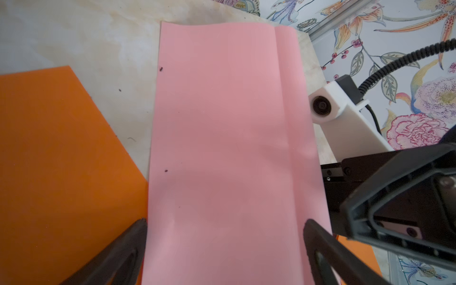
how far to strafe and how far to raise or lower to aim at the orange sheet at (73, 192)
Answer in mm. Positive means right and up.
-78, 28
